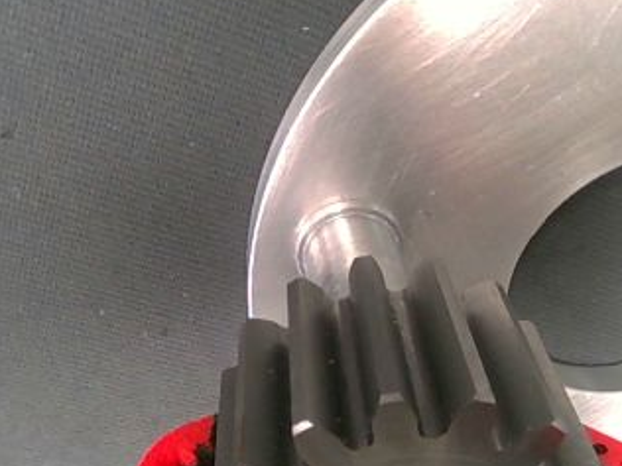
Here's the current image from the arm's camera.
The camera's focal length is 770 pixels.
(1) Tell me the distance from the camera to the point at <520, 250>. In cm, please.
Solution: Around 12.3cm.
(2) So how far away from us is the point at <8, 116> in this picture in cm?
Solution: Around 11.0cm.
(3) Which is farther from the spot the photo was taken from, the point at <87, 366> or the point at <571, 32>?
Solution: The point at <87, 366>.
